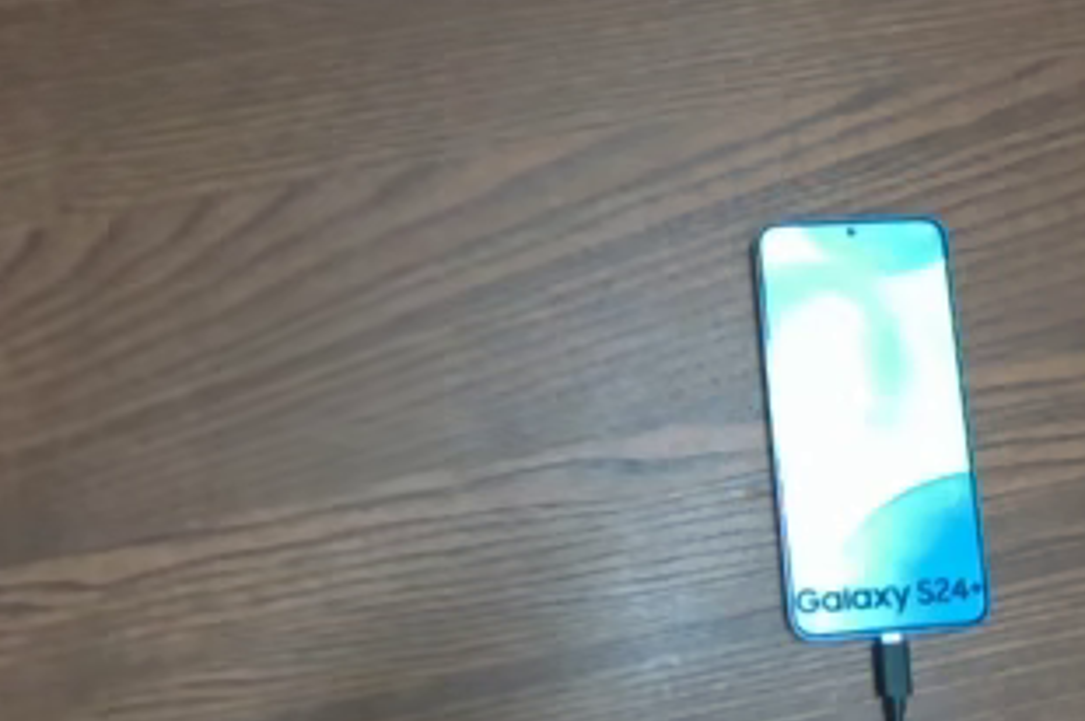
1. Suppose you trimmed away the left half of the picture. Would most of the phone remain?
A: no B: yes
B
2. Would tapping the phone from the right move it closer to the middle of the image?
A: no B: yes
B
